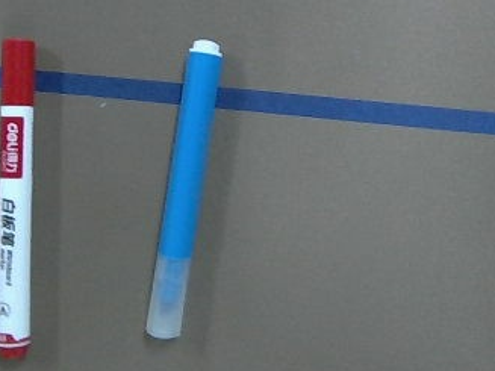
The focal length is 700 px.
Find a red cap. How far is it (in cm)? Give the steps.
Location: (18, 65)
Endpoints: (18, 40), (18, 105)
Size in the image = 105 - 40 = 65 px
True size ~ 3.0 cm
Depth = focal length * true size / size in the image = 700 * 3.0 / 65 = 32.3 cm
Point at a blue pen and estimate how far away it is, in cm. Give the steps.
Location: (189, 156)
Endpoints: (161, 339), (207, 41)
Size in the image = sqrt((207 - 161)**2 + (339 - 41)**2) = 302 px
True size ~ 13.5 cm
Depth = focal length * true size / size in the image = 700 * 13.5 / 302 = 31.3 cm
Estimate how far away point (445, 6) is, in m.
0.319
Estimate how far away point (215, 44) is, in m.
0.319
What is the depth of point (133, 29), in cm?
33.1
